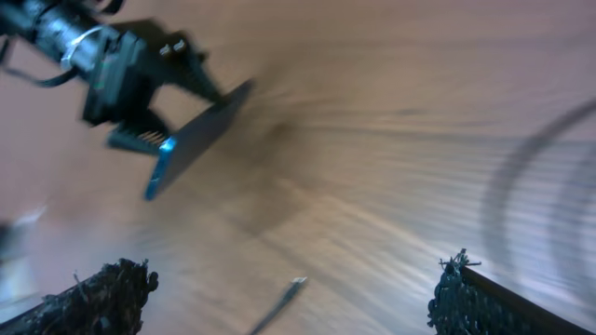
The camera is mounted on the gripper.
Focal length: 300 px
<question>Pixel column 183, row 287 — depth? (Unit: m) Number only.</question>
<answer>0.392</answer>
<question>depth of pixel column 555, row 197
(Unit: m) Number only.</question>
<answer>0.227</answer>
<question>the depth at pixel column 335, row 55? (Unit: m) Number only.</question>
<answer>0.412</answer>
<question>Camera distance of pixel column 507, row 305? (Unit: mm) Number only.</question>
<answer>67</answer>
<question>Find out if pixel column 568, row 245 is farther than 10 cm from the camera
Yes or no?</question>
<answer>Yes.</answer>
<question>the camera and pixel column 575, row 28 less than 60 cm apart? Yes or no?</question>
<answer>Yes.</answer>
